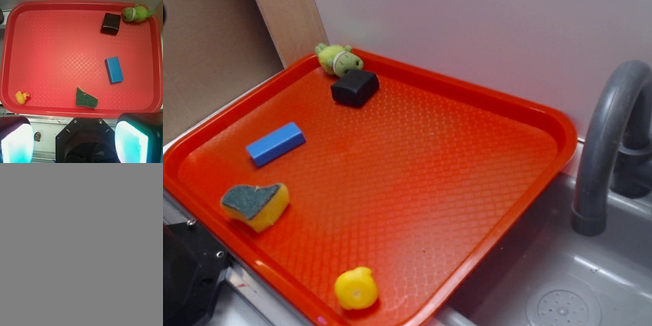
The surface at [151, 94] appears at a camera distance of thirty centimetres.
The surface at [94, 13] lies at roughly thirty-two centimetres from the camera.
As the crow flies, the yellow duck at [21, 98] to the surface at [87, 46] is twenty-two centimetres.
The depth of the blue block at [114, 69] is twenty-nine centimetres.
Relative to the camera, the black block at [110, 23] sits at a depth of thirty centimetres.
In the depth comparison of the yellow duck at [21, 98] and the surface at [87, 46], the closer one is the yellow duck at [21, 98].
The range from the camera to the red tray at [79, 112] is twenty-seven centimetres.
Taking depth into account, the green plush toy at [135, 13] and the red tray at [79, 112] are thirty centimetres apart.
